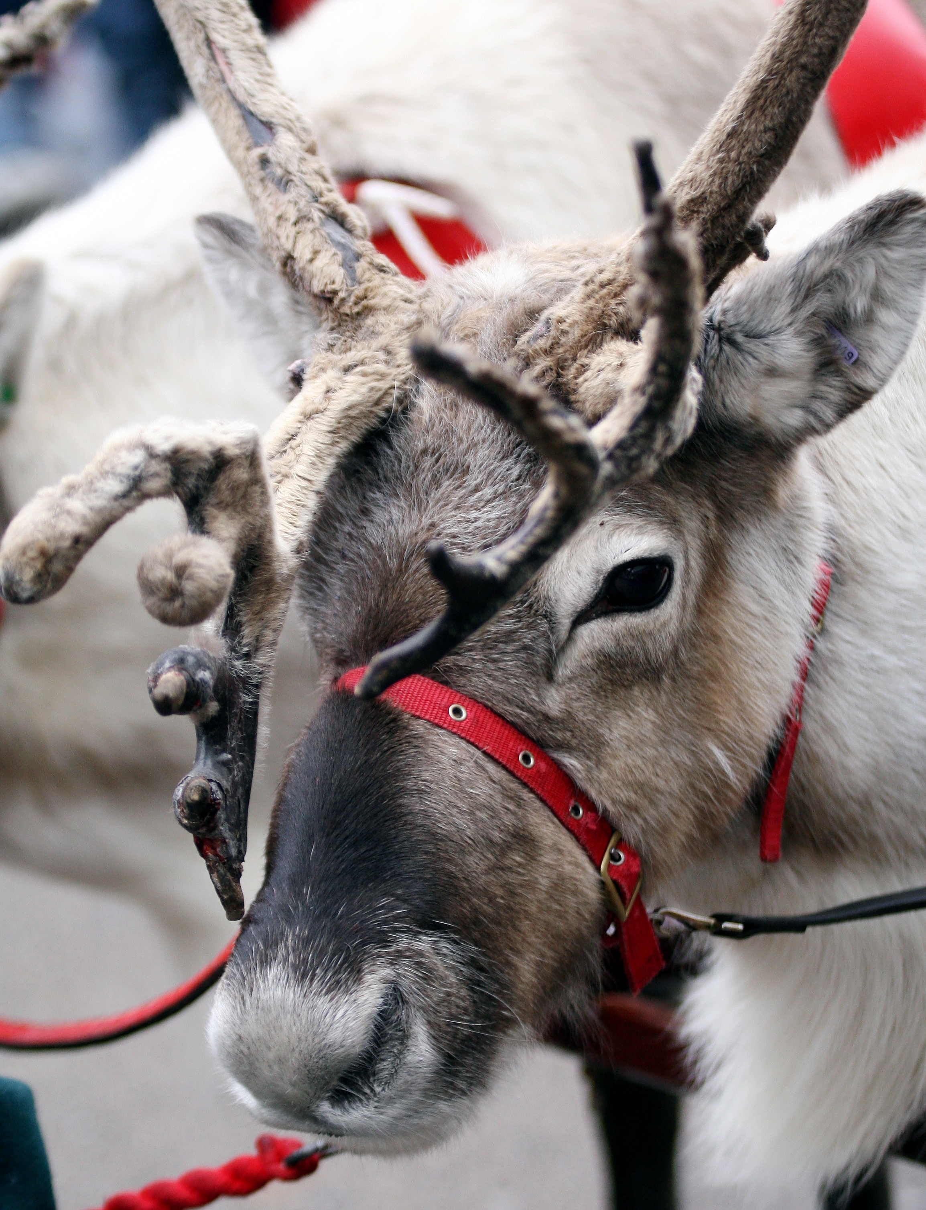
- How far does the camera sit from the brass buckle? Reply in plain English.
- Around 0.685 m.
- What's the real length of the brass buckle, longest dimension? Reply in plain English.
- Best guess, 0.035 m.
